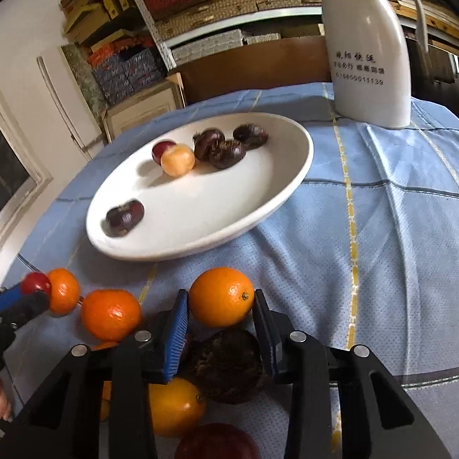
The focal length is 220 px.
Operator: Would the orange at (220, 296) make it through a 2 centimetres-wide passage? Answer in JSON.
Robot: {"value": false}
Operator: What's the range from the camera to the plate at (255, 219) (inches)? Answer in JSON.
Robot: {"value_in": 5.2}
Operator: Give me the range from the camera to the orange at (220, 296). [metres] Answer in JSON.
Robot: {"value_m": 0.107}
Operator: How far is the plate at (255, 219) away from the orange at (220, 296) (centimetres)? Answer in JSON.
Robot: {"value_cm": 5.2}
